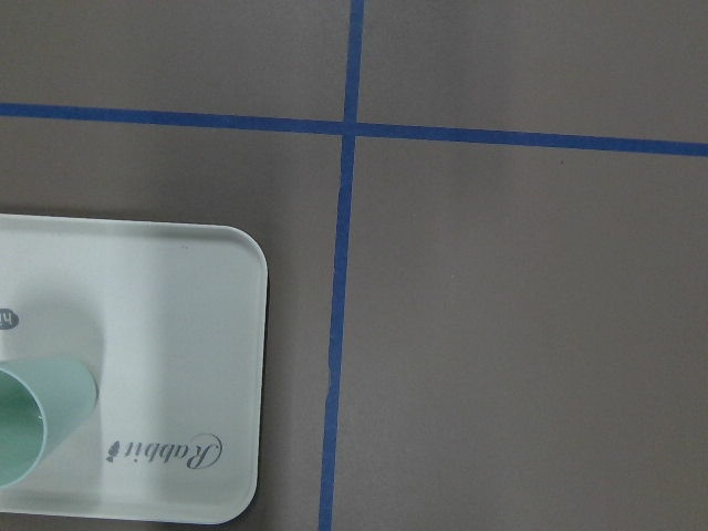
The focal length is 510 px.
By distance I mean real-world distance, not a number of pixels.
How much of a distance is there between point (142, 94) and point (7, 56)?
10.3 cm

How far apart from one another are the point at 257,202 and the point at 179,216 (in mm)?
58

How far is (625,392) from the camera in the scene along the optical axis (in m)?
0.389

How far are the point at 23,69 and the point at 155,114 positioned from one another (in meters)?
0.103

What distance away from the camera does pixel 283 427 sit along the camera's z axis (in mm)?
385

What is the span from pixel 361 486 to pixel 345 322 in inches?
4.93

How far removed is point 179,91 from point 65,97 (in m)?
0.084

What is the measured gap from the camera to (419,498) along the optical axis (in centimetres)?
38.8

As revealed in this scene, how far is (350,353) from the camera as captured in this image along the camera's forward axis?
38.5cm

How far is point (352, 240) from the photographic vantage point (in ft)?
1.256

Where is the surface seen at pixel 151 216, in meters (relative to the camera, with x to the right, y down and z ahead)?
(-0.151, -0.035, 0.379)

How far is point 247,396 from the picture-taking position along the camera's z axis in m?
0.382

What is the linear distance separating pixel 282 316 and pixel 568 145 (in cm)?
25.0

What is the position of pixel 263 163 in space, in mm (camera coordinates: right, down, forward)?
(-67, -75, 380)

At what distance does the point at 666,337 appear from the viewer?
15.27 inches

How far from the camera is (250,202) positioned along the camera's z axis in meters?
0.381

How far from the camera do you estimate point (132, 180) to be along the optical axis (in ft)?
1.242

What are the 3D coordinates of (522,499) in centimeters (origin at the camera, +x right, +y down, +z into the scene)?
(12.9, 18.0, 38.9)
